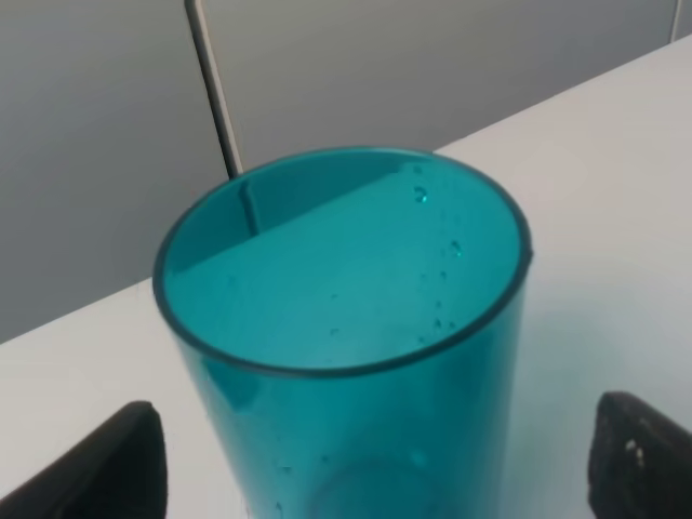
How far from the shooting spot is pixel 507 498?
18.1 centimetres

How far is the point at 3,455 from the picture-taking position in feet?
0.678

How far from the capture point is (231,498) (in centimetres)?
18.8
